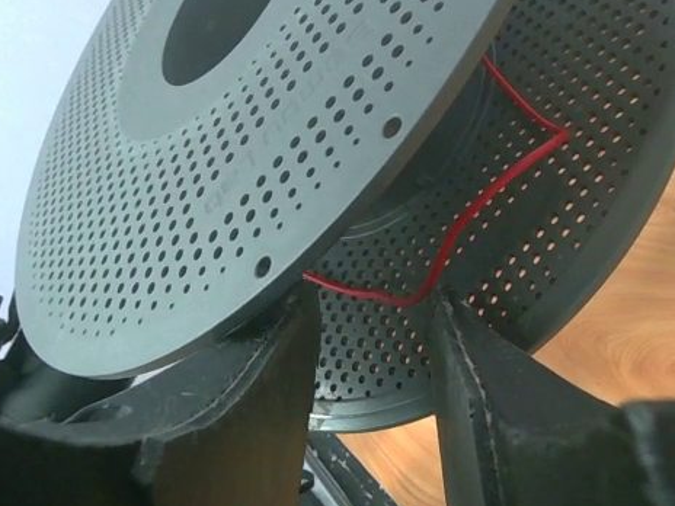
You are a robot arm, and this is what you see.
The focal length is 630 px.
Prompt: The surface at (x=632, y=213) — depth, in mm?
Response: It's 123 mm away.

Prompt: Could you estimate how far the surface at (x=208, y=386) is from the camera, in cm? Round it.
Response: The camera is 9 cm from the surface at (x=208, y=386).

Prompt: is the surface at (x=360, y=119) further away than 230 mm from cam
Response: No

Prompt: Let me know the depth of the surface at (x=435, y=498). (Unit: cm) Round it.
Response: That's 43 cm.

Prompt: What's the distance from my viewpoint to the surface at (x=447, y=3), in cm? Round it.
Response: That's 10 cm.

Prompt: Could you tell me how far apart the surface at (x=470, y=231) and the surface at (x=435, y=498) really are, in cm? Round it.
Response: Best guess: 33 cm.

